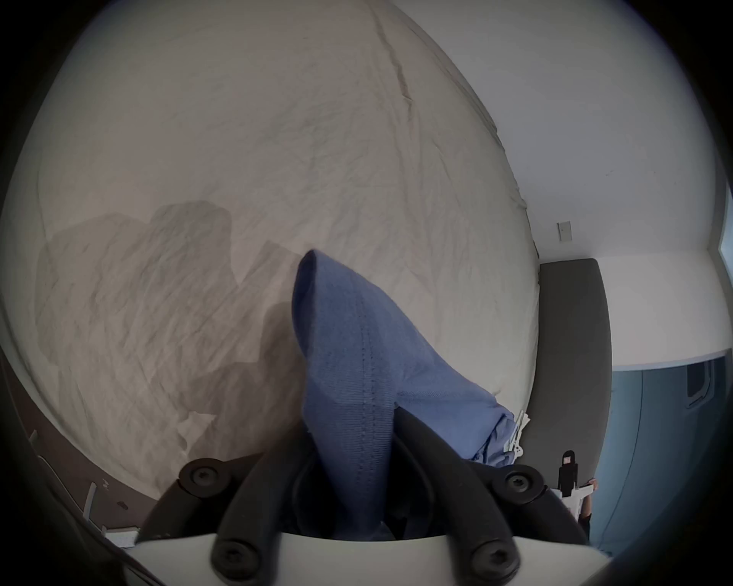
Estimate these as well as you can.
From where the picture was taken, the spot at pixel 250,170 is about 11.0 cm away.
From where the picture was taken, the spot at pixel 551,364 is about 89.1 cm away.
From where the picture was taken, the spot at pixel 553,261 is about 125.0 cm away.
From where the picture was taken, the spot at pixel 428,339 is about 22.3 cm away.
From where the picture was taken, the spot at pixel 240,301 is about 10.5 cm away.
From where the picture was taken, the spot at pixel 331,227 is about 15.0 cm away.
